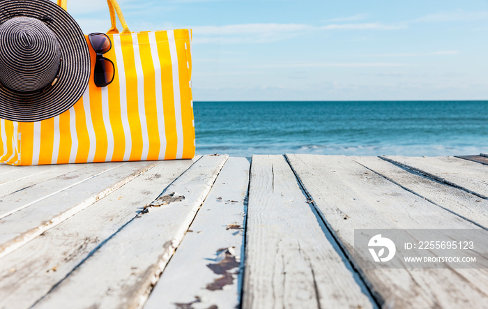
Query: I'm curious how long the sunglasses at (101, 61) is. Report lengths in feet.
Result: 0.5 ft
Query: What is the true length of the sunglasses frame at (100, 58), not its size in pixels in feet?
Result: 0.5 ft
